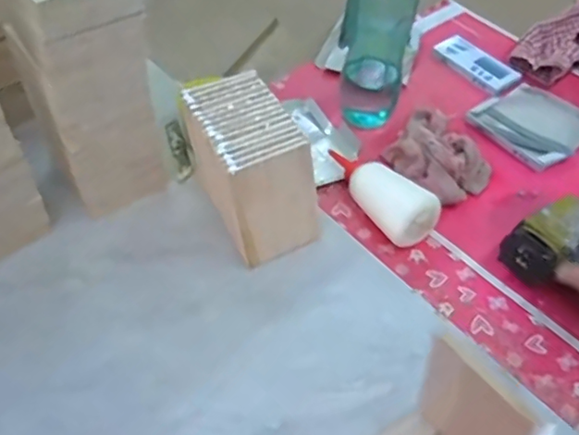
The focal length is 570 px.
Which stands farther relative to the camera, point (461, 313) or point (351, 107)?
point (351, 107)

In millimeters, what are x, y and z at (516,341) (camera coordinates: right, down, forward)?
(219, 120, 547)

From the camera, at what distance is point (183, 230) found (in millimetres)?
597

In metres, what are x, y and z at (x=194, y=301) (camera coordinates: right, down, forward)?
(-0.091, 0.080, 0.544)

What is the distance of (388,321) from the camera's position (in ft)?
1.765

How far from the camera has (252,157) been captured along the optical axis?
527mm

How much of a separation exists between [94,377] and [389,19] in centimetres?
50.4

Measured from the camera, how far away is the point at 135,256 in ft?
1.886

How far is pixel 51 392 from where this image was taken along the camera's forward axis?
1.567 feet

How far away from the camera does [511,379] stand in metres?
0.515

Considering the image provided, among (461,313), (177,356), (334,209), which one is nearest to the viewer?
(177,356)

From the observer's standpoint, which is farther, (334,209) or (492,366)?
(334,209)

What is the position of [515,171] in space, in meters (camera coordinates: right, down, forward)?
(0.283, -0.057, 0.709)

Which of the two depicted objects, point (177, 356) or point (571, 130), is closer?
point (177, 356)

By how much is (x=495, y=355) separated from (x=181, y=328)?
0.295 metres

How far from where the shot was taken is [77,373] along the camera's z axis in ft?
1.610

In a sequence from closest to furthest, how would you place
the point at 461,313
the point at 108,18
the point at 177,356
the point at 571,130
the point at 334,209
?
the point at 108,18 < the point at 177,356 < the point at 461,313 < the point at 334,209 < the point at 571,130

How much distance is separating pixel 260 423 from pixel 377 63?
1.513 ft

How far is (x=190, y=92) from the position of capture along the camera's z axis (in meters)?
0.581

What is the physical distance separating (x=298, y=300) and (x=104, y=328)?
18.1 centimetres

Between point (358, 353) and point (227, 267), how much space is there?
154 millimetres

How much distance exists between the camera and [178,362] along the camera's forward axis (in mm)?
507

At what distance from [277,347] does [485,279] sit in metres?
0.236
